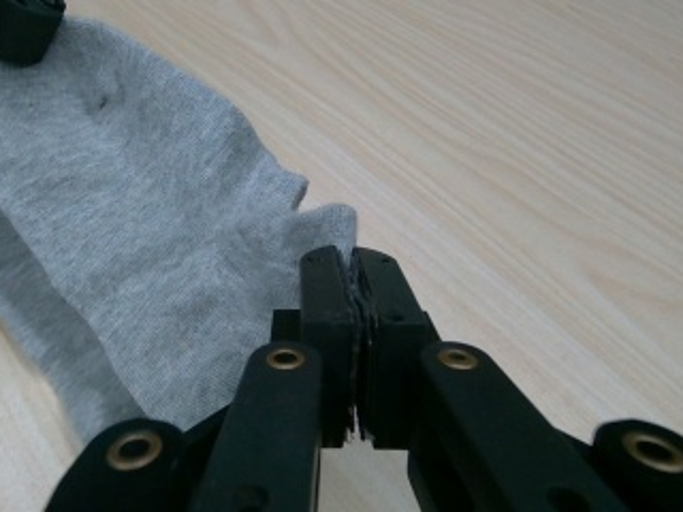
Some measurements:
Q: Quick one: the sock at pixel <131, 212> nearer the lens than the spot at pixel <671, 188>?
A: Yes
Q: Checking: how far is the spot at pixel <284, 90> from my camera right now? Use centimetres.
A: 24.4cm
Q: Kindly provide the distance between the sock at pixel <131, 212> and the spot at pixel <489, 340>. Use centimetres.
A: 13.9cm
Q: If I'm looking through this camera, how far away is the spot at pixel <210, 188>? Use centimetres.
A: 14.4cm
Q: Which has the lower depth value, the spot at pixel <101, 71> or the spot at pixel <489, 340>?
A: The spot at pixel <101, 71>
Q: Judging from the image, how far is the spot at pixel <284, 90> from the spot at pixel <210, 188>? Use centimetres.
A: 12.1cm
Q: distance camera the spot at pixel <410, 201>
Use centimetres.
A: 21.6cm
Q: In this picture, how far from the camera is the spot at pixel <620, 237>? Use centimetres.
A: 22.2cm
